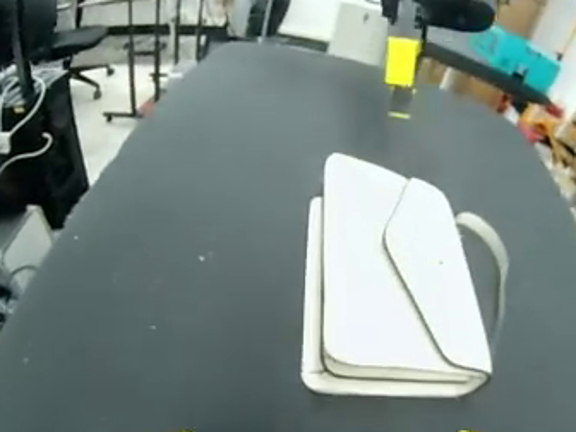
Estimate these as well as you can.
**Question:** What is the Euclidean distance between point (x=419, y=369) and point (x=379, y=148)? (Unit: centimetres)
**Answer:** approx 34.4 cm

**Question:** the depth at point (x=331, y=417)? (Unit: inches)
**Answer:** Around 8.5 in.

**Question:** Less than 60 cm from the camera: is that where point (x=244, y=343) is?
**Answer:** yes

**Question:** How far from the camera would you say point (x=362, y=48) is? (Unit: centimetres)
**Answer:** I'd say 267.4 cm.

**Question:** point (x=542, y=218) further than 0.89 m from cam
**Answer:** no

